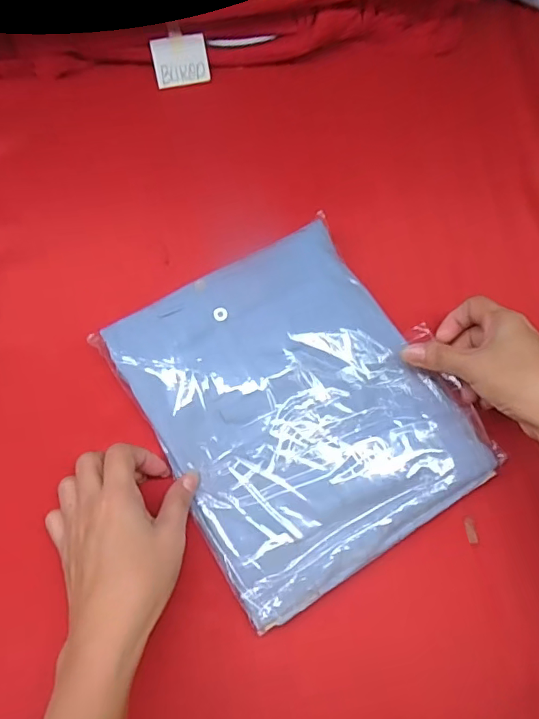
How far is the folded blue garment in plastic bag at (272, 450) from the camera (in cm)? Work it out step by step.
Endpoints: (216, 269), (381, 555)
True size ≈ 24.9 cm
Apparent size = √((381 - 216)² + (555 - 269)²) = 330 px
Focal length ≈ 500 px
Distance = focal length × true size / apparent size = 500 × 24.9 / 330 = 37.7 cm
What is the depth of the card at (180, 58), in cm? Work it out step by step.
Endpoints: (153, 65), (207, 56)
True size ≈ 5.6 cm
Apparent size = √((207 - 153)² + (65 - 56)²) = 55 px
Distance = focal length × true size / apparent size = 500 × 5.6 / 55 = 50.9 cm
